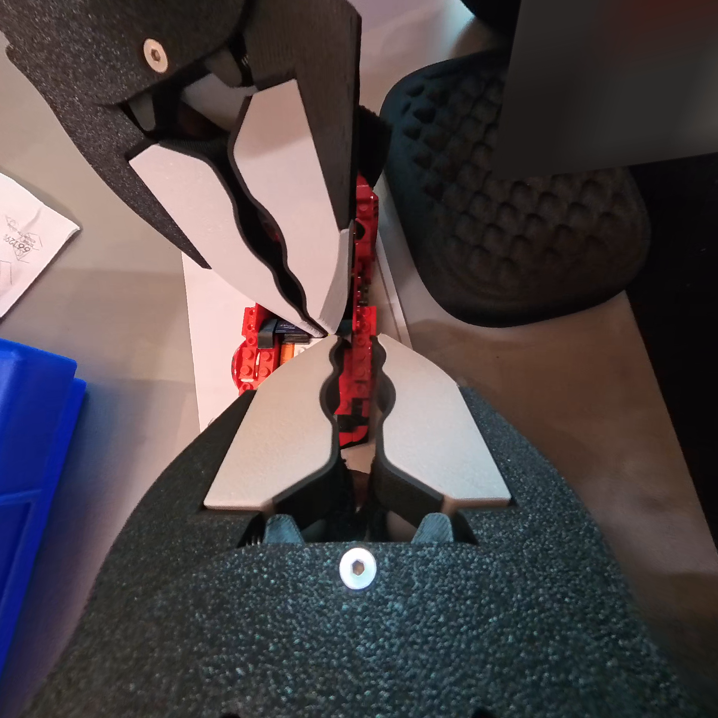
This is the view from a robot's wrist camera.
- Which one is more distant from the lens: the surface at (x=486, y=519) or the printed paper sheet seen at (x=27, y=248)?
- Between the printed paper sheet seen at (x=27, y=248) and the surface at (x=486, y=519), the one that lies farther from the camera is the printed paper sheet seen at (x=27, y=248).
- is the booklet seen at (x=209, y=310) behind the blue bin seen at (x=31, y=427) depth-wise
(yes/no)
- Yes
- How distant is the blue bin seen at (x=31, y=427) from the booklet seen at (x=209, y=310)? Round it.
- The segment joining the booklet seen at (x=209, y=310) and the blue bin seen at (x=31, y=427) has a length of 0.10 meters.
